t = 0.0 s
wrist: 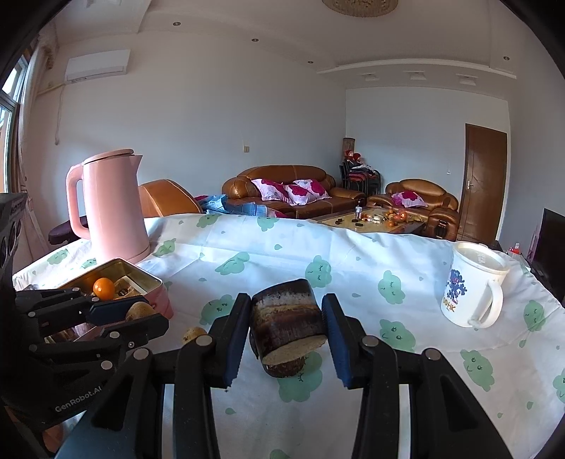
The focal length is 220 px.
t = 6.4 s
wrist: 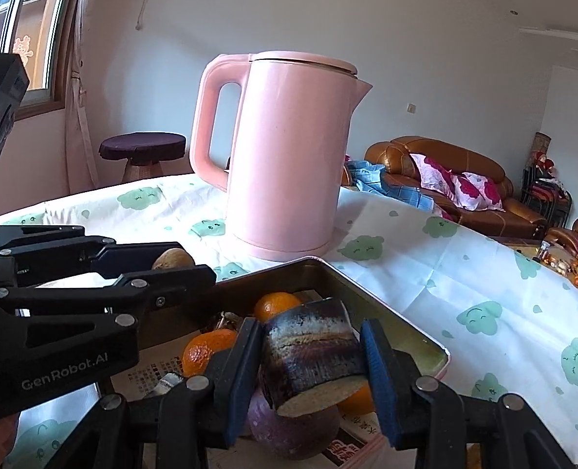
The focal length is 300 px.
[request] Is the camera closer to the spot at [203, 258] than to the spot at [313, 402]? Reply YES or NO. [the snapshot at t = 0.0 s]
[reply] NO
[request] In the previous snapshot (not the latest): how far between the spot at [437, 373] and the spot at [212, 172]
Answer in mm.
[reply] About 2859 mm
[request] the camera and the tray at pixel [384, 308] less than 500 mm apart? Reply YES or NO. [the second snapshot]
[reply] YES
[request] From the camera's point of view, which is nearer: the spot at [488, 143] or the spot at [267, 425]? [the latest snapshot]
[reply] The spot at [267, 425]
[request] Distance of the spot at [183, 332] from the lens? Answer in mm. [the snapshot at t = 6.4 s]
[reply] About 209 mm
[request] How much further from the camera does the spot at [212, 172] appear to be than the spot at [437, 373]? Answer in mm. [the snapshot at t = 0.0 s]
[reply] About 2508 mm
